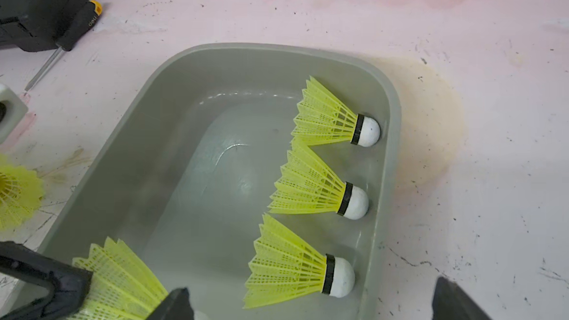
Operator: Which edge should a side-to-side scan start from, left or right, if the near-end shuttlecock located at [326, 121] is meant to come ahead of the neon-yellow shuttlecock located at [1, 200]?
a) left b) right
Robot: b
Operator: If a strip of tape covers one side edge of the picture far enough to hide the neon-yellow shuttlecock located at [1, 200] but not the near-end shuttlecock located at [326, 121], which edge is it on: right or left?
a) right b) left
Robot: b
Operator: If you swept your eyes down from the top edge of the picture, which of the near-end shuttlecock located at [326, 121] or the neon-yellow shuttlecock located at [1, 200] would you come to first?
a) the neon-yellow shuttlecock b) the near-end shuttlecock
Robot: b
